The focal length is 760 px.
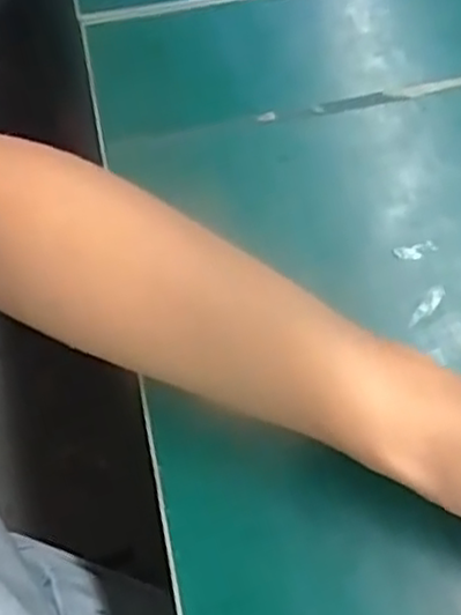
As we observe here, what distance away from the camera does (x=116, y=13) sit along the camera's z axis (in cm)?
44.0

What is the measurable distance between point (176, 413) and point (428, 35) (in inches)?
9.72

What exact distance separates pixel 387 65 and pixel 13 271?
22.1 cm

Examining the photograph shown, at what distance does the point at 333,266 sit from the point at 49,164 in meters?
0.135

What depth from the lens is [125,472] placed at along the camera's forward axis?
46.76 inches

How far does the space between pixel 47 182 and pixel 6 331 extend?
0.987 meters

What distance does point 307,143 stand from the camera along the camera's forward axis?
1.314 feet

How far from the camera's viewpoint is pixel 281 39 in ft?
1.404

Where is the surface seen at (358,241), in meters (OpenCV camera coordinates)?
(0.064, -0.032, 0.377)

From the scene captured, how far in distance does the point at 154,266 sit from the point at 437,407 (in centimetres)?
12.4

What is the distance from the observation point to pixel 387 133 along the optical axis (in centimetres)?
39.7

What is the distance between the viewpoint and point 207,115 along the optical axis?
0.409 m

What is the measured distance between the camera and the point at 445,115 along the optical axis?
0.400m

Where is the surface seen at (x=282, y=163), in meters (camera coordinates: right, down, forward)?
(0.028, -0.073, 0.399)

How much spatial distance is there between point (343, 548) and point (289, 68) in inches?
9.90

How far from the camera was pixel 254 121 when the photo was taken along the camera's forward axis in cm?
40.8

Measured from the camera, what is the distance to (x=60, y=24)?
798 mm

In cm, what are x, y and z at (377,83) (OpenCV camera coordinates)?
(7.9, -11.7, 40.9)
